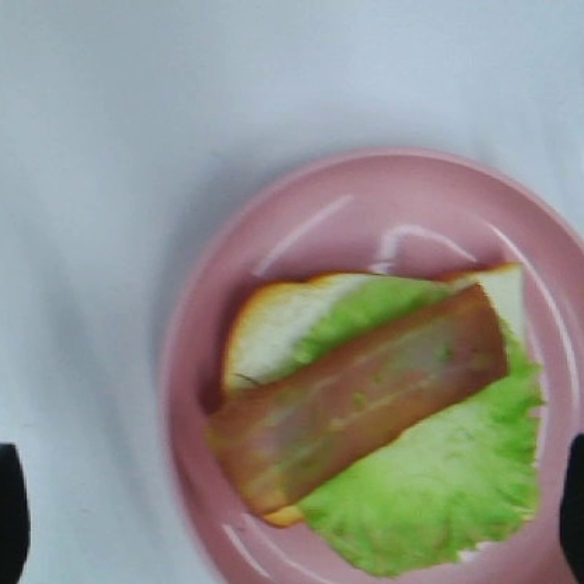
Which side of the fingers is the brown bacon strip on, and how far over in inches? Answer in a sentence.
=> To line the gripper up with the brown bacon strip, it needs to move 1.0 inches to the right.
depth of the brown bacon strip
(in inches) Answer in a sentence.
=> The brown bacon strip is at a depth of 10.2 inches.
